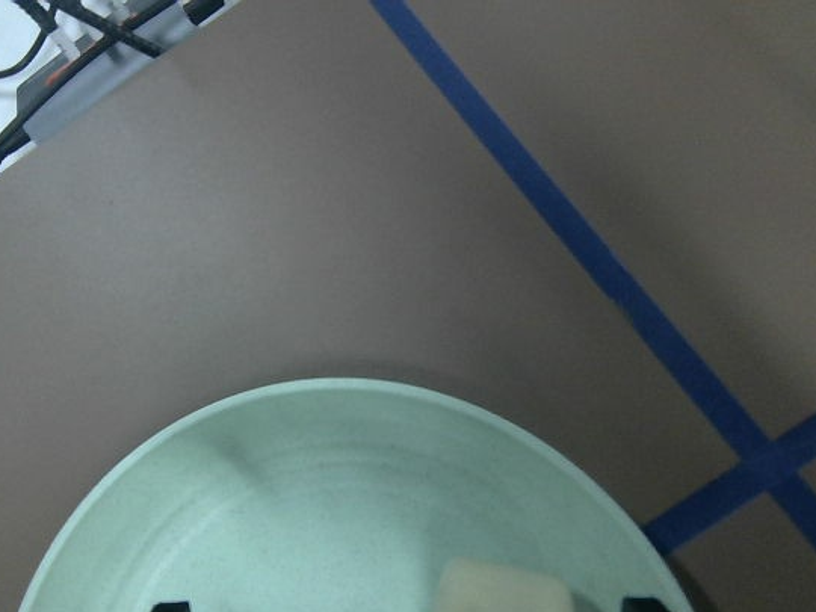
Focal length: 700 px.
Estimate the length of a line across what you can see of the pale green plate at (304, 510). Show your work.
Physical size ~ 16.9 cm
Edge pixels: (49, 552), (653, 552)
Apparent size = 653 - 49 = 604 px
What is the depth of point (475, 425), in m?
0.193
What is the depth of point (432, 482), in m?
0.210
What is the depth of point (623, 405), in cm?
21.0
